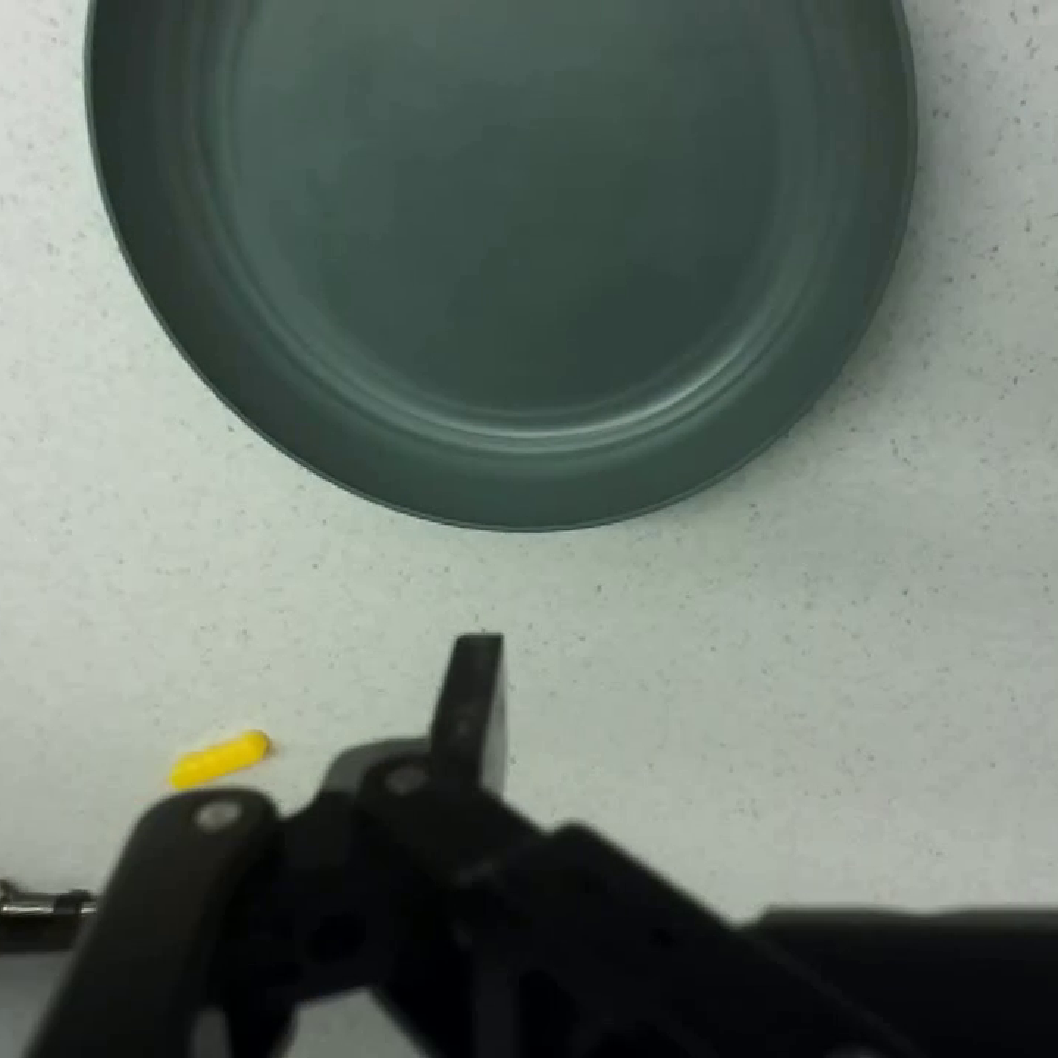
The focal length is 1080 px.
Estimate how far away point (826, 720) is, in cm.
47.1
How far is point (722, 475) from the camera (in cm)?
37.6
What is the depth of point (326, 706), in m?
0.497
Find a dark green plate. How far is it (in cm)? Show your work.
Pixel: (509, 222)
Endpoints: (131, 264), (891, 264)
Size in pixels = 891 - 131 = 760 px
True size ≈ 25.0 cm
Depth = focal length · true size / size in pixels = 1080 · 25.0 / 760 = 35.5 cm
